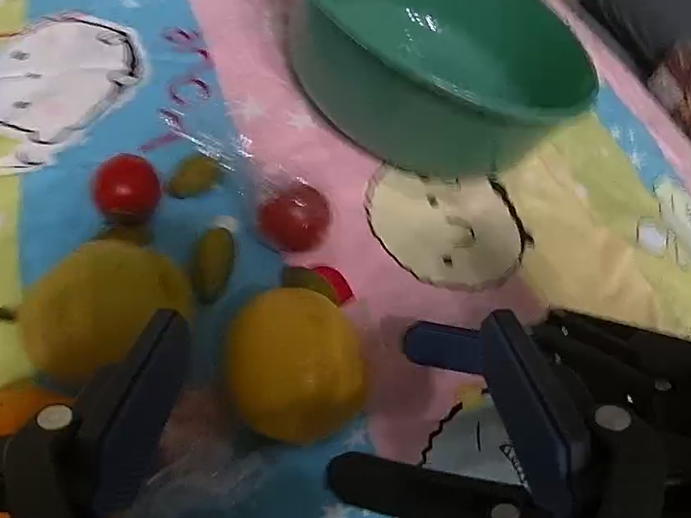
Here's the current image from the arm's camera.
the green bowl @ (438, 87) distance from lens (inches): 8.6
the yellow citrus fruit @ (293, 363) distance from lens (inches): 5.9
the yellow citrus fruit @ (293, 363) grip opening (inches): 1.8
